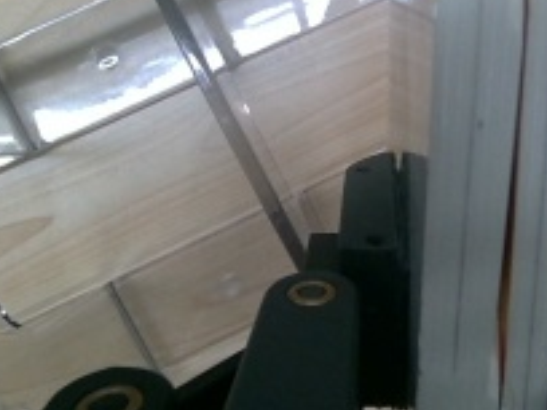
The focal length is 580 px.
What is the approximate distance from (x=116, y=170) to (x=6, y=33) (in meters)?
0.06

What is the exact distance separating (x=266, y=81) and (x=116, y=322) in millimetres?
113

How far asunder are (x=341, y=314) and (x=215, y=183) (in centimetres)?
17.1

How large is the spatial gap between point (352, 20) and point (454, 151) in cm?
18.3

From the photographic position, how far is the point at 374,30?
22.9 cm

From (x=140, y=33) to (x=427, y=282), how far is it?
19.8 cm

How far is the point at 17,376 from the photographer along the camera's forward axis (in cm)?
25.1

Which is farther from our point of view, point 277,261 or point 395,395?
point 277,261

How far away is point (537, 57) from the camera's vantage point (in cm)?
5.7

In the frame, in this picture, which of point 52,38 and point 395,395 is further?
point 52,38

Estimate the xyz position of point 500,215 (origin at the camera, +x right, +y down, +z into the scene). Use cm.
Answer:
(2.5, 0.1, 6.0)

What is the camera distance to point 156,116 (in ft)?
0.78

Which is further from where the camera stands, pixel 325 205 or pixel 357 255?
pixel 325 205

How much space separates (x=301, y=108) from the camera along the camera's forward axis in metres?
0.23

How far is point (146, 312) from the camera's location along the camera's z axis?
24.6 cm

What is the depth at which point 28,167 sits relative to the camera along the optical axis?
241 millimetres

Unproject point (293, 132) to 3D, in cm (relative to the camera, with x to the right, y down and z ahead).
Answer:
(0.9, -2.9, 23.5)

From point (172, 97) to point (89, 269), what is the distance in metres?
0.07

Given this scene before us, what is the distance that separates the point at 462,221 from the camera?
2.39 inches

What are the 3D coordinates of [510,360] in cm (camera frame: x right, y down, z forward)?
(2.7, 1.8, 6.3)

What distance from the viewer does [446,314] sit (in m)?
0.06

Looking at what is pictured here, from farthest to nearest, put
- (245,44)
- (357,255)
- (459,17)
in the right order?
(245,44) → (357,255) → (459,17)

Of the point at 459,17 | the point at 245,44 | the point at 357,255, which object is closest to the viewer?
the point at 459,17
